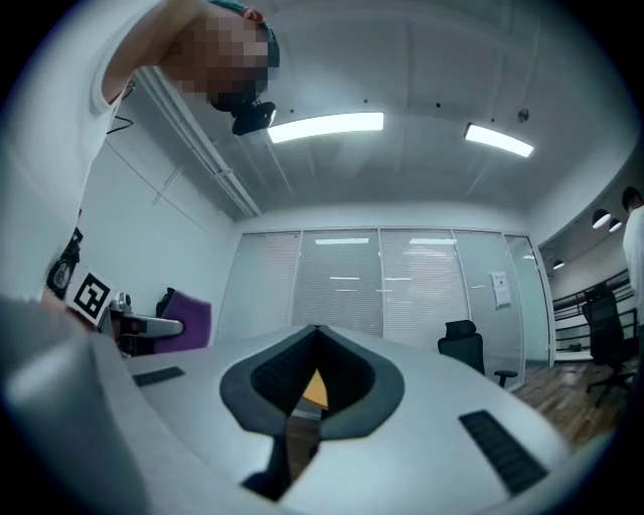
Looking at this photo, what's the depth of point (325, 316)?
I'd say 1.68 m.
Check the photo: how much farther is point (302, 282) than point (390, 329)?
The gap is 0.43 m.
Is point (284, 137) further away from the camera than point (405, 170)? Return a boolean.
false
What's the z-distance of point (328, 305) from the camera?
Point (328, 305) sits about 1.73 m away.
